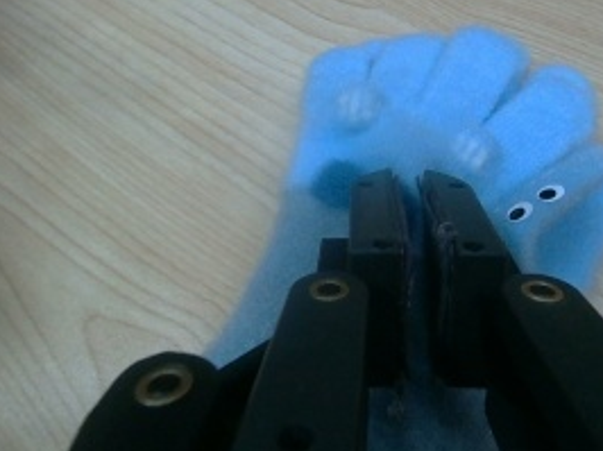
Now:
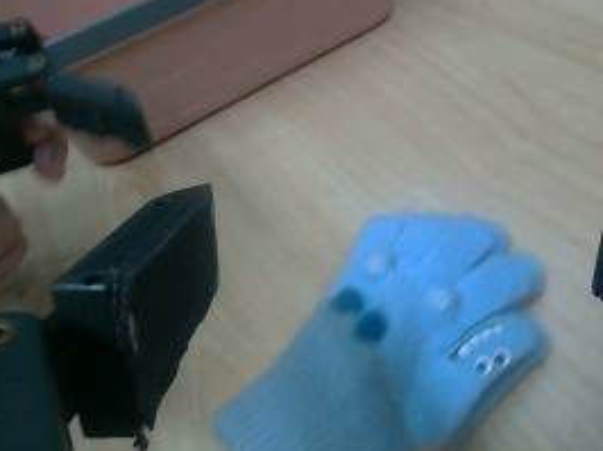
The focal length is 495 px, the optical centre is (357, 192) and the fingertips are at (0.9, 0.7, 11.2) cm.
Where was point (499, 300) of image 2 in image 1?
[557, 145]
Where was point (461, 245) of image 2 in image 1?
[477, 65]
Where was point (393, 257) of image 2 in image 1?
[379, 93]
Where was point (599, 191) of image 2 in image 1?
out of view
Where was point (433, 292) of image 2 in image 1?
[462, 141]
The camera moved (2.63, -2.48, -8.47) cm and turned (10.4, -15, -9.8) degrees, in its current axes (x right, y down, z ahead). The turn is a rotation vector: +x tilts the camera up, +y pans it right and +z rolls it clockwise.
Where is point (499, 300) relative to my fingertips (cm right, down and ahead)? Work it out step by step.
Match in image 1: (557, 145)
Lens distortion: small
With the camera's turn undone = (557, 145) rotated by (-10.4, 15, 9.8) degrees = (730, 288)
Parallax in x = 730 - 499 = 231 px
Pixels from centre = 730 - 357 = 373 px
Depth = (focal length * move right - pixels from centre * move ahead) / parallax = (495 * 2.63 - 373 * (-8.47)) / 231 = (1301.85 - (-3159.31)) / 231 = 4461.16 / 231 = 19.3 cm
Right of the camera = (x - centre x) * depth / focal length = (499 - 357) * 19.3 / 495 = 5.5 cm
Down from the camera = (y - centre y) * depth / focal length = (300 - 192) * 19.3 / 495 = 4.2 cm
Offset = (right, down, depth) - fingertips = (5.5, 4.2, 19.3) - (0.9, 0.7, 11.2) = (4.6, 3.5, 8.1) cm
Between the fingers? no
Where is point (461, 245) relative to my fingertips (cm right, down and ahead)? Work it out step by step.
Match in image 1: (477, 65)
Lens distortion: small
With the camera's turn undone = (477, 65) rotated by (-10.4, 15, 9.8) degrees = (636, 184)
Parallax in x = 636 - 461 = 175 px
Pixels from centre = 636 - 357 = 279 px
Depth = (focal length * move right - pixels from centre * move ahead) / parallax = (495 * 2.63 - 279 * (-8.47)) / 175 = (1301.85 - (-2363.13)) / 175 = 3664.98 / 175 = 20.9 cm
Right of the camera = (x - centre x) * depth / focal length = (461 - 357) * 20.9 / 495 = 4.4 cm
Down from the camera = (y - centre y) * depth / focal length = (245 - 192) * 20.9 / 495 = 2.2 cm
Offset = (right, down, depth) - fingertips = (4.4, 2.2, 20.9) - (0.9, 0.7, 11.2) = (3.5, 1.5, 9.7) cm
Between the fingers? no
